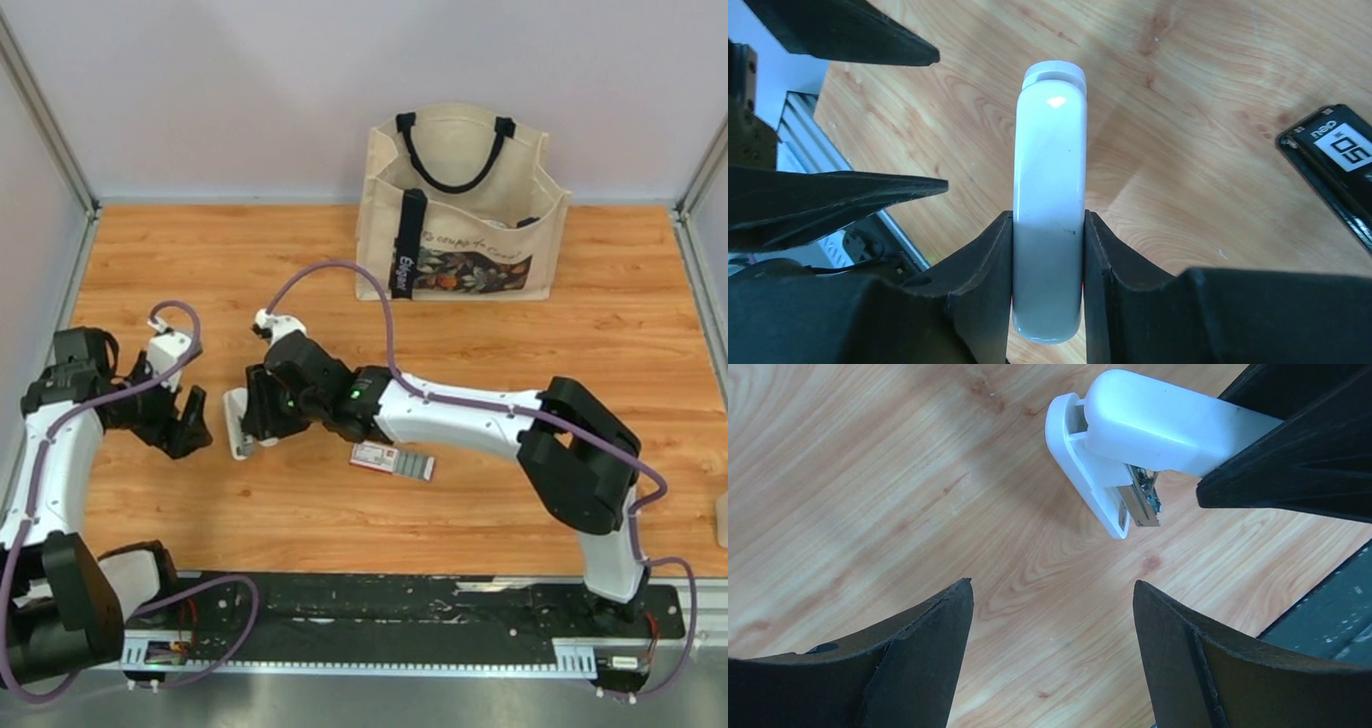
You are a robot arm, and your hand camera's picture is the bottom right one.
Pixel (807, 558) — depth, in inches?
About 8.4 inches from the camera.
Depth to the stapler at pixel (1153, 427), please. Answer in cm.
It's 11.7 centimeters away.
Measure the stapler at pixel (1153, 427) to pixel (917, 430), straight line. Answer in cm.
Around 15.9 centimeters, point to point.
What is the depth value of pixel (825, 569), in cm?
About 21.6 centimeters from the camera.
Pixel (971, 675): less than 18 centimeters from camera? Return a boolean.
False
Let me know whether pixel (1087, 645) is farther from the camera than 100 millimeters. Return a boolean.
True
